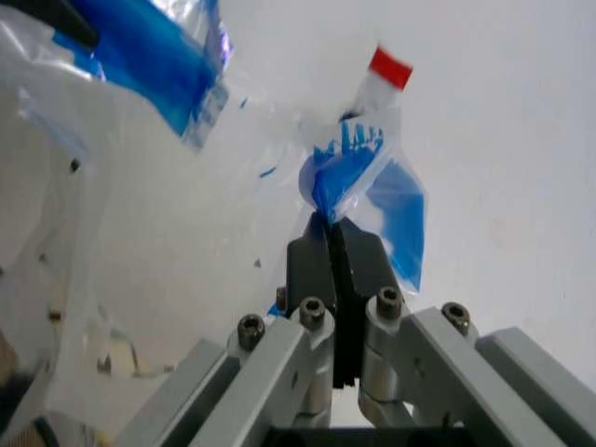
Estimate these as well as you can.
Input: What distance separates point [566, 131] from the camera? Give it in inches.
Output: about 12.8 in
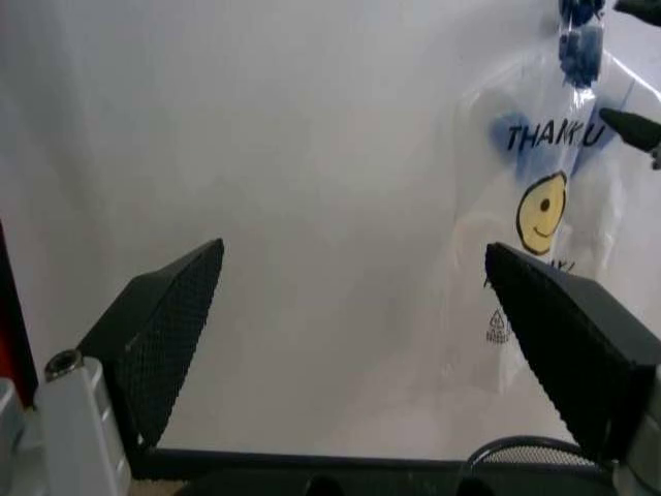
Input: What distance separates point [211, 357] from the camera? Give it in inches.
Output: about 22.1 in
